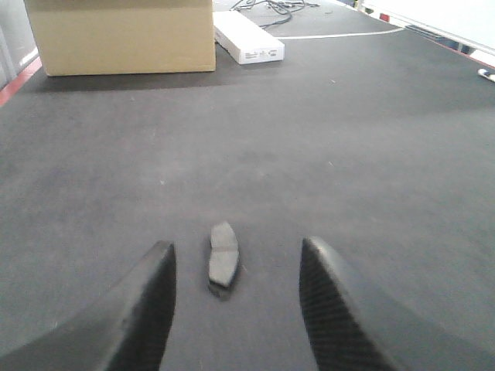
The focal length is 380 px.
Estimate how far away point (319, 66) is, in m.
1.103
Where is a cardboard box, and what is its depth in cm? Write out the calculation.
Pixel: (83, 36)
Opposite edges: (35, 37), (213, 37)
Size in pixels = 213 - 35 = 178 px
Real size ≈ 45.3 cm
Distance = focal length * real size / size in pixels = 380 * 45.3 / 178 = 96.7 cm
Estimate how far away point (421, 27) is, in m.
1.434
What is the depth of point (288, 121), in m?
0.789
